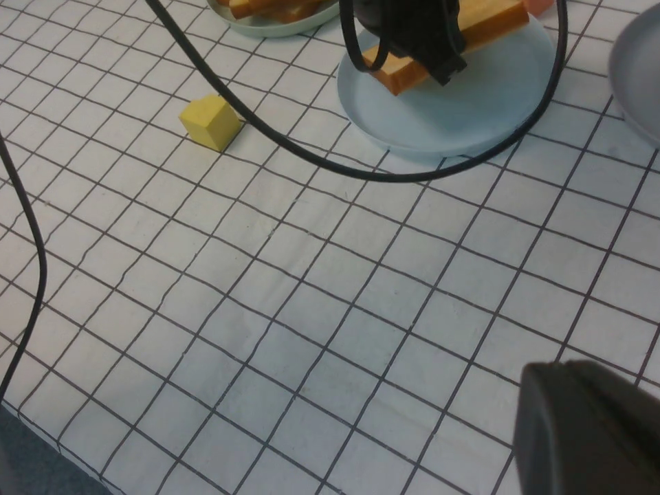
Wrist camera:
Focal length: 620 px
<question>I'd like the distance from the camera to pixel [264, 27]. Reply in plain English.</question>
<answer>63.8cm or so.</answer>
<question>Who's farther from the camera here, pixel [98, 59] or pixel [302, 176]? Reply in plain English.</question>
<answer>I think pixel [98, 59].</answer>
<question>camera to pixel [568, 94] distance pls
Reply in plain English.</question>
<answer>The depth is 53.3cm.</answer>
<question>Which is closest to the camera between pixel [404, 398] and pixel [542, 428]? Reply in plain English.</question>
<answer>I'd say pixel [542, 428].</answer>
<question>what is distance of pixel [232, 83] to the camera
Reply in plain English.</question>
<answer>62.9cm from the camera.</answer>
